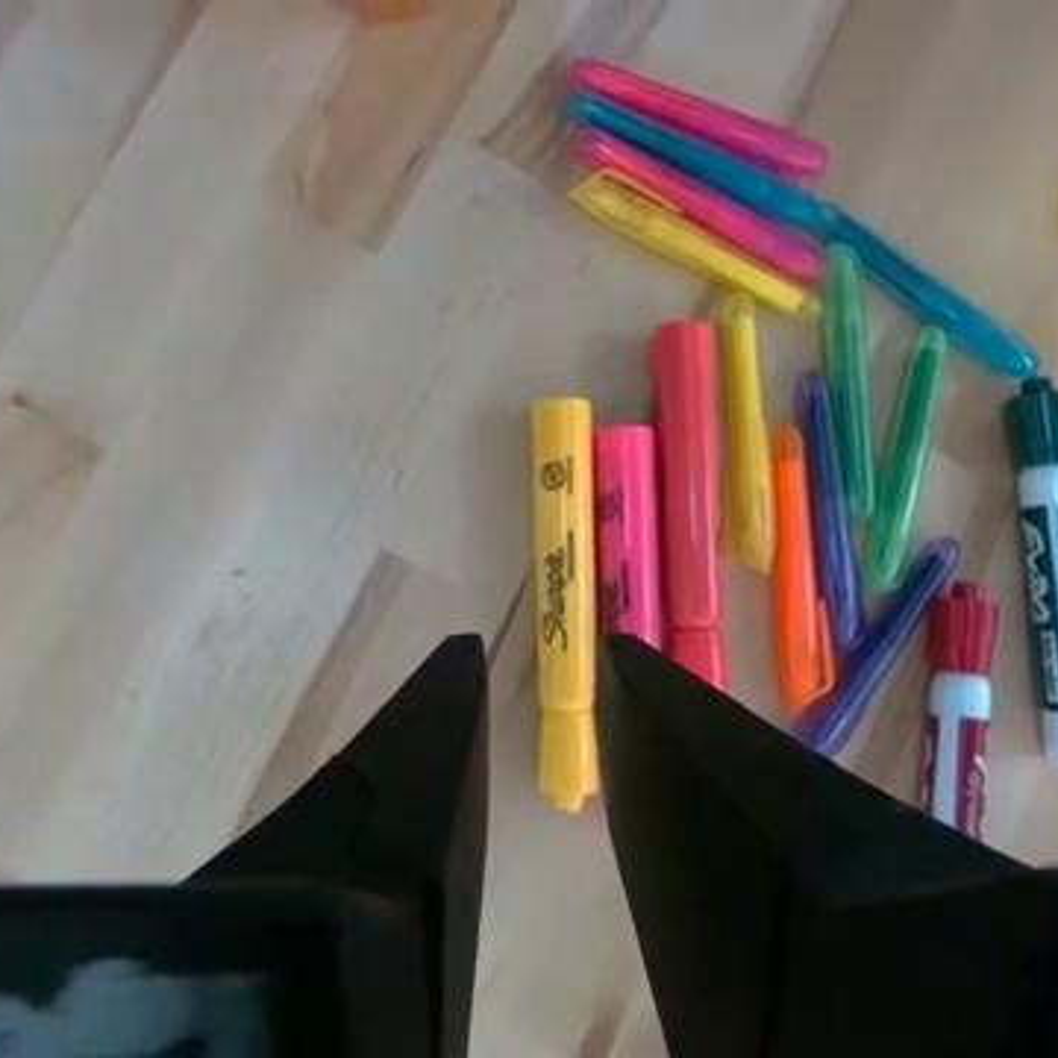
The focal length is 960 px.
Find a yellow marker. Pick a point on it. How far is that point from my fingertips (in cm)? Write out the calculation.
Where the fingertips would meet: pixel (558, 684), depth ≈ 10.9 cm
Yellow marker: pixel (559, 601), depth ≈ 27.9 cm
Ahead = object depth − fingertip depth = 27.9 − 10.9 = 17.0 cm
Right of the fingertips ≈ 1.7 cm
Down from the fingertips ≈ 0.5 cm
Straight-line distance = √(ahead² + right² + down²) = √(17.0² + 1.7² + 0.5²) = 17.1 cm
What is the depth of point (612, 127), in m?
0.303
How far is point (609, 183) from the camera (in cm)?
30.2
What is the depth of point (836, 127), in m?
0.316
